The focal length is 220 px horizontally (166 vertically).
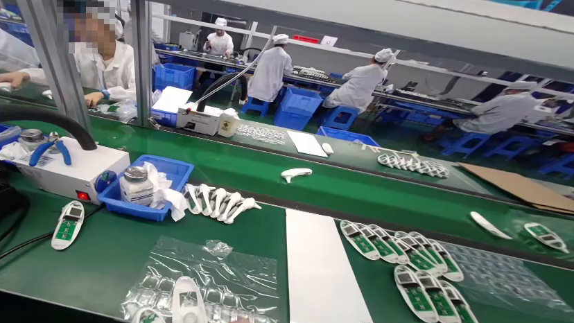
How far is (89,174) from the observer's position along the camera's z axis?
0.987ft

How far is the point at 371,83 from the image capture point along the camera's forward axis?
3599mm

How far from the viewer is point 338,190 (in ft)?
2.442

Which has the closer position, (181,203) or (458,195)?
(181,203)

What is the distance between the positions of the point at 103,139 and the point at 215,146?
0.805 metres

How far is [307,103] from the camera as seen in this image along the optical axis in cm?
316.3

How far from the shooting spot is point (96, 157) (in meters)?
0.338

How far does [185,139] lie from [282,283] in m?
0.722

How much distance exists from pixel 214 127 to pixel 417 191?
0.764 metres

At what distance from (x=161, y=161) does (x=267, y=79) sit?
2984 millimetres

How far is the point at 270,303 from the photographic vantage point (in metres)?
0.328

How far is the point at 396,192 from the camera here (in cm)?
85.4

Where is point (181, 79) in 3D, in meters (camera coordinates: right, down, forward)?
(-1.348, -1.440, 2.710)

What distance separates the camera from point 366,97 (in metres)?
3.575

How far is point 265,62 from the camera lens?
303.5 cm

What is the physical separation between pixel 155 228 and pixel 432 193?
0.936 metres

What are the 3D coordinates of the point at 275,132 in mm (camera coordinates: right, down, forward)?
(-60, -180, 1073)

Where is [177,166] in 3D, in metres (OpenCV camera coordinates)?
(-0.274, 0.014, 0.503)

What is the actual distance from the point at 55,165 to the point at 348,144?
3.878 feet
